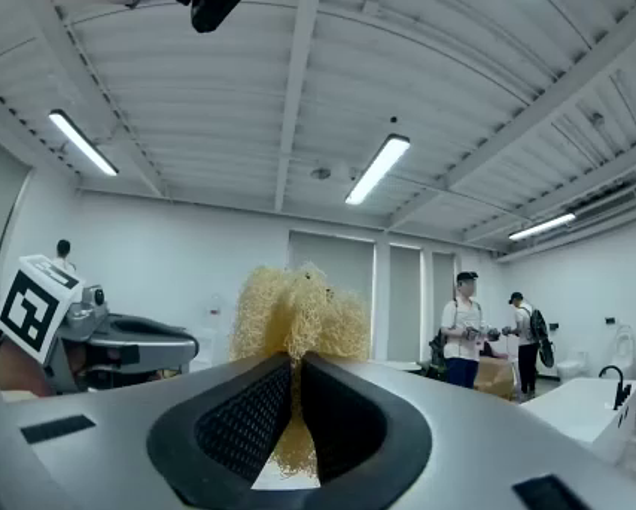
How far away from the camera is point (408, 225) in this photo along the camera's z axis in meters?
3.742

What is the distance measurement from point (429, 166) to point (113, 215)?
4.397 metres

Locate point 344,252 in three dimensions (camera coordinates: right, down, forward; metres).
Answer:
(0.443, -0.034, 3.705)

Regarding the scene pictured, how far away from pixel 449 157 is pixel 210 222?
3.205 meters

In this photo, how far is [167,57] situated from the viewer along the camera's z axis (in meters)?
1.075

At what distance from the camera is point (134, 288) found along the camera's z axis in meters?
2.598

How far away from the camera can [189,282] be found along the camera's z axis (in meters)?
2.863

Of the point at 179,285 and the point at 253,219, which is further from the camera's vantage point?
the point at 253,219

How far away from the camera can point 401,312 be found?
146.39 inches

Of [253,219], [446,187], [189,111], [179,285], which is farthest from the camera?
[253,219]

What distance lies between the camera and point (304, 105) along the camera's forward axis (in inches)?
64.12

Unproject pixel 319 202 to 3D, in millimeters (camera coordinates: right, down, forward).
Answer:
(25, -794, 3317)

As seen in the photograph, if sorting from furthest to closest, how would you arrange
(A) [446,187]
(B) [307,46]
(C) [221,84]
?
(A) [446,187]
(C) [221,84]
(B) [307,46]

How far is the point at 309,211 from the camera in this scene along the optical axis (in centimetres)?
336.4

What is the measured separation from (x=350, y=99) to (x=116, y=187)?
11.550ft

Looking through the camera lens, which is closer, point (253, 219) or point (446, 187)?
point (446, 187)

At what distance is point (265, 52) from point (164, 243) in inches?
110.16

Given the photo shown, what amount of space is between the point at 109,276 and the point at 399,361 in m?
4.682

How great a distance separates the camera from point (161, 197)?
2778 mm

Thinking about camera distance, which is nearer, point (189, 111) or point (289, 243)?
point (189, 111)

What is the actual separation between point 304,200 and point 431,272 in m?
2.676

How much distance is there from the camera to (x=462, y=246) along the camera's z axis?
13.904ft

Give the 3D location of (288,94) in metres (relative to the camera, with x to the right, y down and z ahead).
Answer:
(-0.201, -1.119, 1.350)
